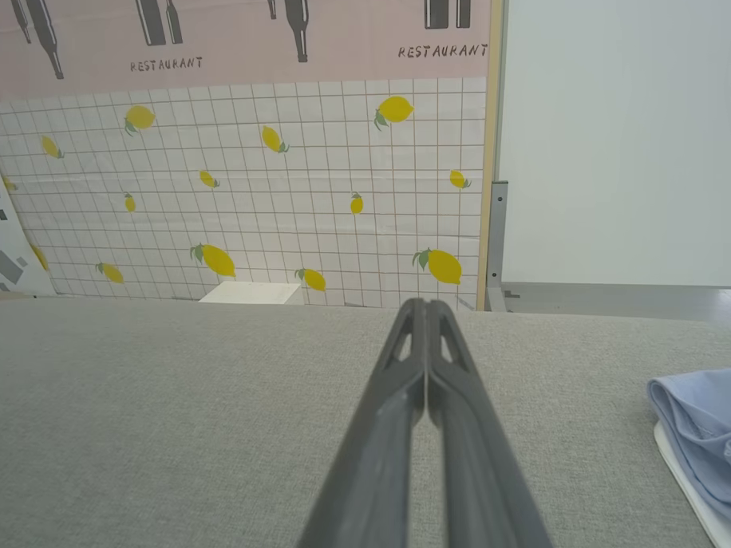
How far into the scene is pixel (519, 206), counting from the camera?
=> 97.7 cm
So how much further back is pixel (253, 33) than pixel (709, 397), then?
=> 57.6 cm
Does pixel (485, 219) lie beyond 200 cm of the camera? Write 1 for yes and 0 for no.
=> 0
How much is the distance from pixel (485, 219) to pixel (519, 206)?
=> 18.5 cm
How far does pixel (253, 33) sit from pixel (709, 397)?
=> 92.8 cm
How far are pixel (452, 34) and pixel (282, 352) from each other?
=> 67.5 cm
